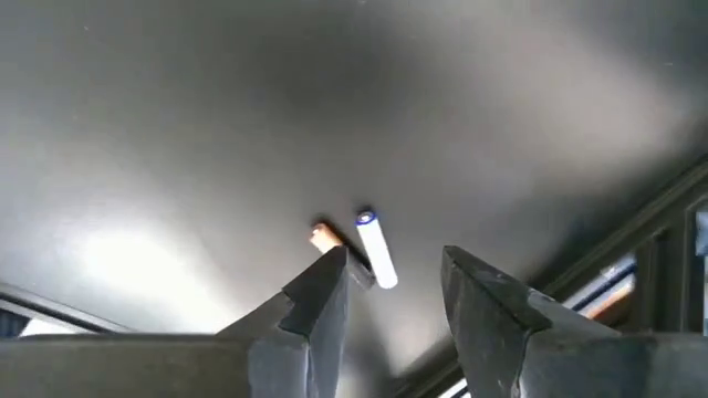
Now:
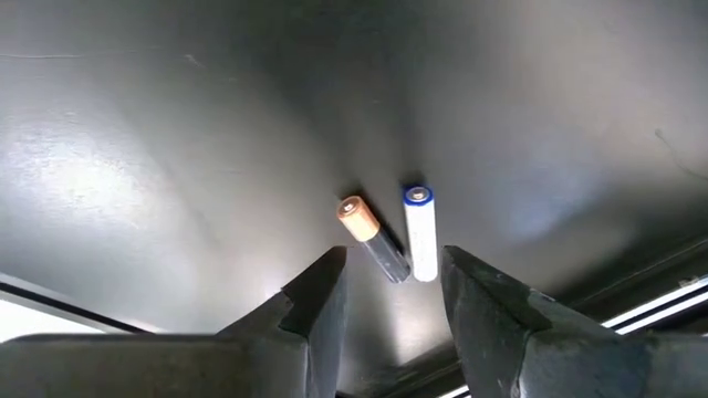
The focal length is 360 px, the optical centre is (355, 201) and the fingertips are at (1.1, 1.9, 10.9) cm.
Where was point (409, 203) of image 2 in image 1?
[359, 224]
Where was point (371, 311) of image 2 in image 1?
[354, 318]
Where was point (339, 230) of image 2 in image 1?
[314, 251]
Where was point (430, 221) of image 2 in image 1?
[381, 239]
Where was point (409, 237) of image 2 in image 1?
[367, 252]
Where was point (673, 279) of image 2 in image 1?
[595, 269]
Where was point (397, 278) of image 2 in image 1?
[364, 287]
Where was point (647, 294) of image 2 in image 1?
[577, 285]
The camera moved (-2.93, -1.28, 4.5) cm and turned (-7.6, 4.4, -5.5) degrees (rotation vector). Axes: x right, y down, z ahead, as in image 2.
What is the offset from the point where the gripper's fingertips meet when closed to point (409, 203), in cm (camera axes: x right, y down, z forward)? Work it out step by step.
Match in image 1: (359, 224)
Lens distortion: small
With the camera's turn undone = (359, 224) rotated by (7.6, -4.4, 5.5) degrees = (331, 175)
Disparity in x = 331 - 409 = -78 px
Pixels from centre = 331 - 355 = -24 px
Depth = (focal length × move right - pixels from centre × move ahead) / disparity = (360 × (-2.93) - (-24) × 4.5) / (-78) = (-1054.8 - (-108)) / (-78) = -946.8 / (-78) = 12.1 cm
Right of the camera = (x - centre x) × depth / focal length = (409 - 355) × 12.1 / 360 = 1.8 cm
Down from the camera = (y - centre y) × depth / focal length = (203 - 201) × 12.1 / 360 = 0.1 cm
From the fingertips = (right, down, depth) - fingertips = (1.8, 0.1, 12.1) - (1.1, 1.9, 10.9) = (0.7, -1.8, 1.2) cm
Would closing now pinch that exact spot? no
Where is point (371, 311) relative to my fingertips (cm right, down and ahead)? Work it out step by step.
Match in image 1: (354, 318)
Lens distortion: small
With the camera's turn undone = (354, 318) rotated by (7.6, -4.4, 5.5) degrees = (318, 266)
Disparity in x = 318 - 371 = -53 px
Pixels from centre = 318 - 355 = -37 px
Depth = (focal length × move right - pixels from centre × move ahead) / disparity = (360 × (-2.93) - (-37) × 4.5) / (-53) = (-1054.8 - (-166.5)) / (-53) = -888.3 / (-53) = 16.8 cm
Right of the camera = (x - centre x) × depth / focal length = (371 - 355) × 16.8 / 360 = 0.7 cm
Down from the camera = (y - centre y) × depth / focal length = (311 - 201) × 16.8 / 360 = 5.1 cm
From the fingertips = (right, down, depth) - fingertips = (0.7, 5.1, 16.8) - (1.1, 1.9, 10.9) = (-0.4, 3.2, 5.9) cm
Would closing now pinch that exact spot? no
